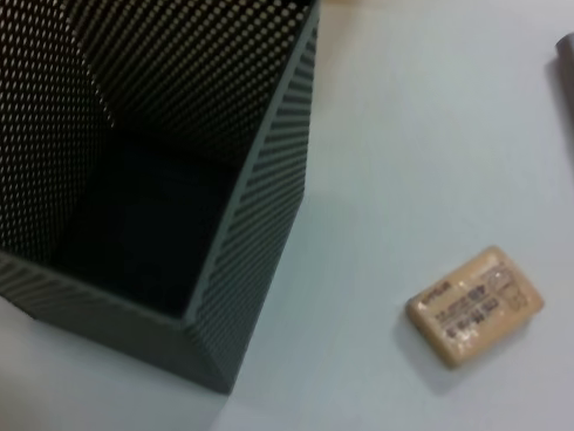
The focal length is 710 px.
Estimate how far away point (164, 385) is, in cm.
22.4
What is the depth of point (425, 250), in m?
0.231
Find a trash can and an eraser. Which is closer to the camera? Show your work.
Trash can: pixel (90, 136), depth: about 23.1 cm
Eraser: pixel (486, 298), depth: about 21.0 cm
Compare the depths: 21.0 < 23.1
Closer: eraser
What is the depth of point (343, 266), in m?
0.232
